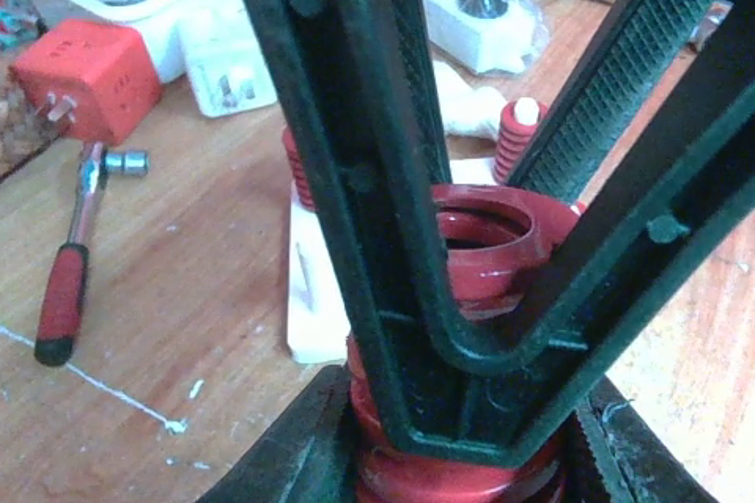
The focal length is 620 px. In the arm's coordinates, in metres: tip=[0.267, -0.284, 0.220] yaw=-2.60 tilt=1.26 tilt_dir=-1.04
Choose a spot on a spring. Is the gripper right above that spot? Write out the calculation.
Spring: pixel (449, 492)
Spot straight below the gripper: (462, 392)
Gap right in the picture: about -0.002 m
Gap up in the picture: about -0.020 m
Picture right, in the arm's axes = (cos(yaw), sin(yaw)) = (cos(-2.60), sin(-2.60)) = (-0.857, -0.516)
Picture up, in the arm's axes = (-sin(yaw), cos(yaw)) = (0.516, -0.857)
Move = gap right * picture right + gap up * picture up = -0.002 * (-0.857, -0.516) + (-0.020) * (0.516, -0.857) = (-0.009, 0.018) m
Goal = tip + move = (0.267, -0.284) + (-0.009, 0.018) = (0.258, -0.266) m
Length of the move = sqrt((-0.009)^2 + 0.018^2) = 0.02012 m
Lined up (within 0.02 m)? 0.02012 >= 0.02, so no
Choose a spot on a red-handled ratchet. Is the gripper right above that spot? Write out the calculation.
Red-handled ratchet: pixel (65, 274)
Spot straight below the gripper: (462, 392)
Gap right in the picture: about -0.211 m
Gap up in the picture: about 0.154 m
Picture right, in the arm's axes = (cos(yaw), sin(yaw)) = (cos(-2.60), sin(-2.60)) = (-0.857, -0.516)
Picture up, in the arm's axes = (-sin(yaw), cos(yaw)) = (0.516, -0.857)
Move = gap right * picture right + gap up * picture up = -0.211 * (-0.857, -0.516) + 0.154 * (0.516, -0.857) = (0.260, -0.023) m
Goal = tip + move = (0.267, -0.284) + (0.260, -0.023) = (0.527, -0.307) m
Length of the move = sqrt(0.260^2 + (-0.023)^2) = 0.261 m
Lined up (within 0.02 m)? 0.261 >= 0.02, so no
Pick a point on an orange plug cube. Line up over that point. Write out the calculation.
Orange plug cube: pixel (85, 84)
Spot straight below the gripper: (462, 392)
Gap right in the picture: about -0.234 m
Gap up in the picture: about 0.270 m
Picture right, in the arm's axes = (cos(yaw), sin(yaw)) = (cos(-2.60), sin(-2.60)) = (-0.857, -0.516)
Picture up, in the arm's axes = (-sin(yaw), cos(yaw)) = (0.516, -0.857)
Move = gap right * picture right + gap up * picture up = -0.234 * (-0.857, -0.516) + 0.270 * (0.516, -0.857) = (0.340, -0.111) m
Goal = tip + move = (0.267, -0.284) + (0.340, -0.111) = (0.607, -0.395) m
Length of the move = sqrt(0.340^2 + (-0.111)^2) = 0.358 m
Lined up to begin with (within 0.02 m)? 0.358 >= 0.02, so no
